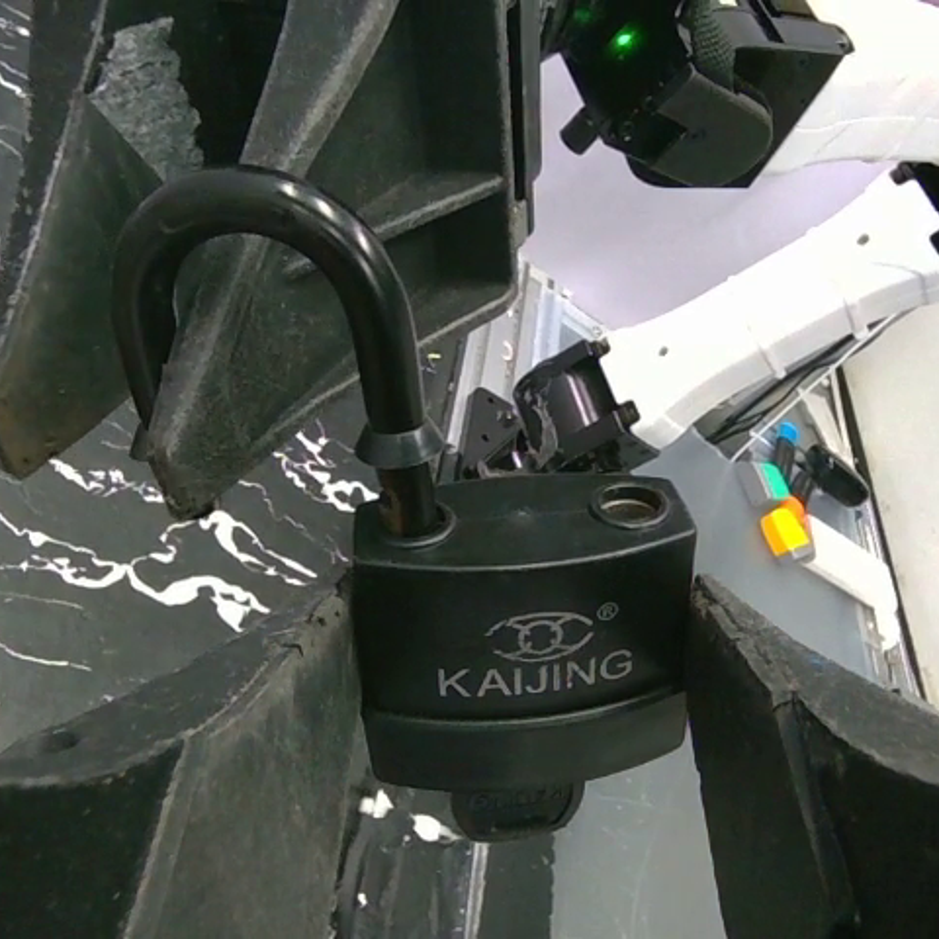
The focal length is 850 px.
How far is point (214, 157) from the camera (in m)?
0.156
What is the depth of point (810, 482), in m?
0.941
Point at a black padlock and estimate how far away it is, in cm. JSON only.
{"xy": [521, 607], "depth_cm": 12.3}
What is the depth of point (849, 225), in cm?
45.1
